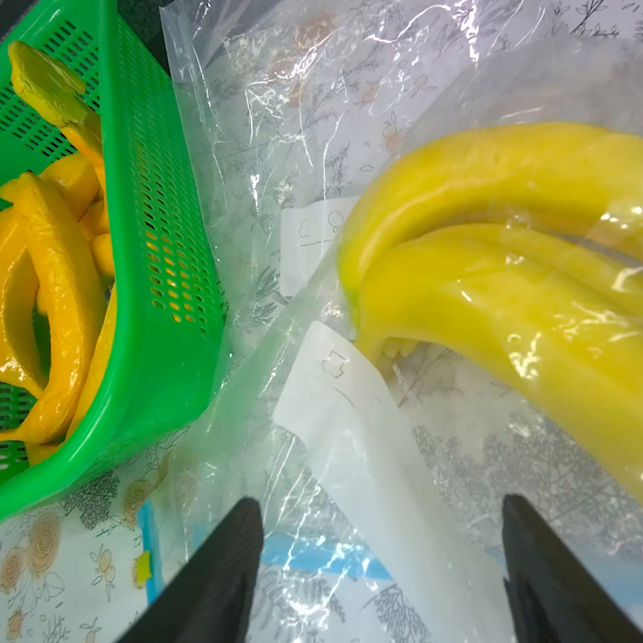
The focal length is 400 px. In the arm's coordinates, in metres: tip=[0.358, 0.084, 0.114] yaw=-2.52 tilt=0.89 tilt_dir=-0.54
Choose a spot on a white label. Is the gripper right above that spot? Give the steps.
White label: at (309, 225)
Spot straight below the gripper: (475, 480)
Error right in the picture ≈ -0.101 m
Error up in the picture ≈ 0.145 m
Picture right, in the arm's axes = (cos(yaw), sin(yaw)) = (cos(-2.52), sin(-2.52)) = (-0.813, -0.582)
Picture up, in the arm's axes = (-sin(yaw), cos(yaw)) = (0.582, -0.813)
Move = error right × picture right + error up × picture up = -0.101 × (-0.813, -0.582) + 0.145 × (0.582, -0.813) = (0.167, -0.059) m
Goal = tip + move = (0.358, 0.084) + (0.167, -0.059) = (0.525, 0.025) m
Length of the move = √(0.167² + (-0.059)²) = 0.177 m
Lined up (within 0.02 m)? 0.177 ≥ 0.02, so no
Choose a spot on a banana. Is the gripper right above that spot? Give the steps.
Banana: at (595, 183)
Spot straight below the gripper: (475, 480)
Error right in the picture ≈ 0.062 m
Error up in the picture ≈ 0.096 m
Picture right, in the arm's axes = (cos(yaw), sin(yaw)) = (cos(-2.52), sin(-2.52)) = (-0.813, -0.582)
Picture up, in the arm's axes = (-sin(yaw), cos(yaw)) = (0.582, -0.813)
Move = error right × picture right + error up × picture up = 0.062 × (-0.813, -0.582) + 0.096 × (0.582, -0.813) = (0.005, -0.114) m
Goal = tip + move = (0.358, 0.084) + (0.005, -0.114) = (0.363, -0.030) m
Length of the move = √(0.005² + (-0.114)²) = 0.114 m
Lined up (within 0.02 m)? 0.114 ≥ 0.02, so no
